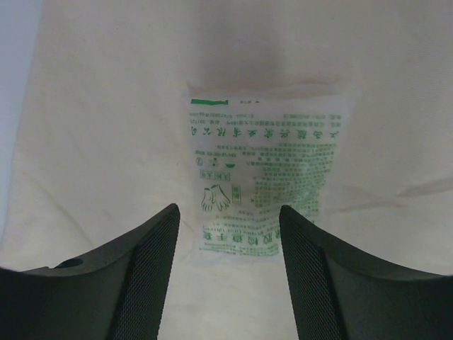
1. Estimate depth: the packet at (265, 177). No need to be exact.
about 6 inches
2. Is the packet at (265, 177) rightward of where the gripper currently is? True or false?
true
